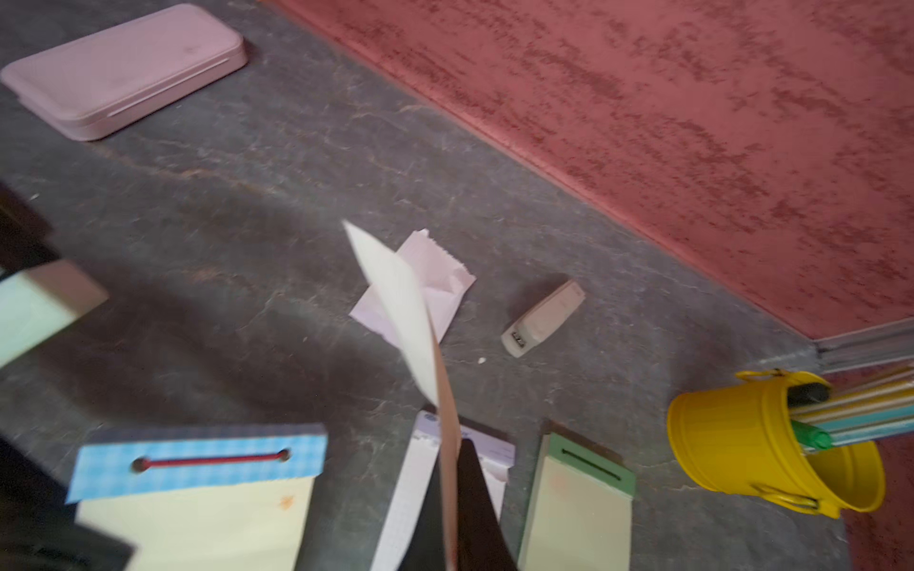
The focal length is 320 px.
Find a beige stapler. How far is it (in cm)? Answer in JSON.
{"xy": [543, 318], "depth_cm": 31.6}
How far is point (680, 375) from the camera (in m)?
0.389
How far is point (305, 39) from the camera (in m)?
0.461
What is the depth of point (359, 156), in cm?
39.7
